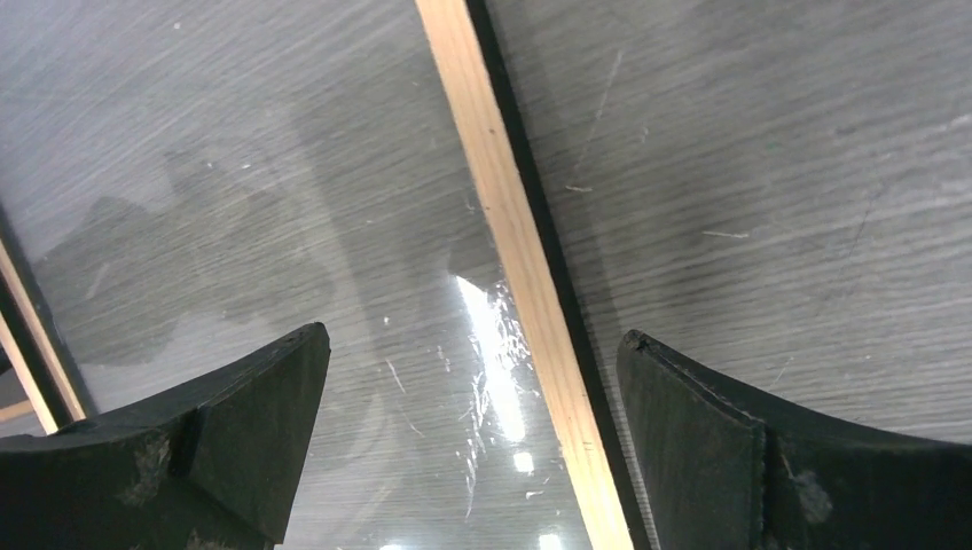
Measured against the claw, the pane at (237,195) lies left.
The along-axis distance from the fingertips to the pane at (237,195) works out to 8.7 centimetres.
